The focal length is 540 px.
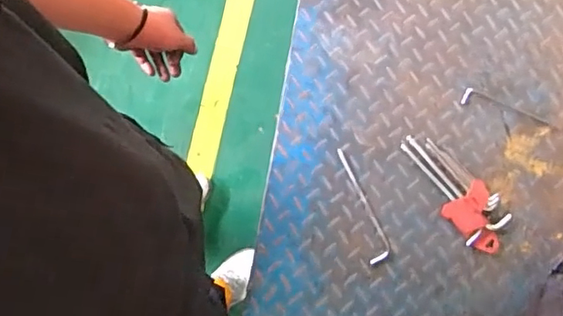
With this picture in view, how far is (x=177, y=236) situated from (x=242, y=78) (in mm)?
1298

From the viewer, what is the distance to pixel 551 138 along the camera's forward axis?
0.86 metres

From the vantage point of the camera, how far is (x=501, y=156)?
2.813 ft

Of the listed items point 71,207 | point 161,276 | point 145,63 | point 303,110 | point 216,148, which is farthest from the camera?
point 216,148

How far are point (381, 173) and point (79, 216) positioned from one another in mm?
633

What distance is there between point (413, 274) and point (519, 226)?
7.33 inches

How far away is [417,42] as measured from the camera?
0.91 m

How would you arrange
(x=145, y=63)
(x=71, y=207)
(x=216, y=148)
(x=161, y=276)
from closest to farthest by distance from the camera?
1. (x=71, y=207)
2. (x=161, y=276)
3. (x=145, y=63)
4. (x=216, y=148)

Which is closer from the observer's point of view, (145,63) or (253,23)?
(145,63)

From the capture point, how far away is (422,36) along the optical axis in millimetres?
906

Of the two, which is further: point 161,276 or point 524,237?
point 524,237

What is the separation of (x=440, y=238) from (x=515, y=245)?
0.12 m

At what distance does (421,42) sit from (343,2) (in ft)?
0.49

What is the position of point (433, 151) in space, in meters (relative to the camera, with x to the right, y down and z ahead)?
(0.244, -0.011, 0.852)

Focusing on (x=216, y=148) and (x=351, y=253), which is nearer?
(x=351, y=253)

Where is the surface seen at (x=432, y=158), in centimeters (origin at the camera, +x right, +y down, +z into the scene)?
(24.1, 0.1, 85.0)

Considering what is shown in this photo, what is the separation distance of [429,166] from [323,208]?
182 mm

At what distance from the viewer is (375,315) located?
2.628ft

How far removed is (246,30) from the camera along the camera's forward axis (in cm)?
170.8

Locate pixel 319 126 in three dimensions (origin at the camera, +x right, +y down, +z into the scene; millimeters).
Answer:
(62, -51, 872)

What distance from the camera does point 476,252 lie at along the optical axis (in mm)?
817

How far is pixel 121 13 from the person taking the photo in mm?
639

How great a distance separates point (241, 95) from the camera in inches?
64.94
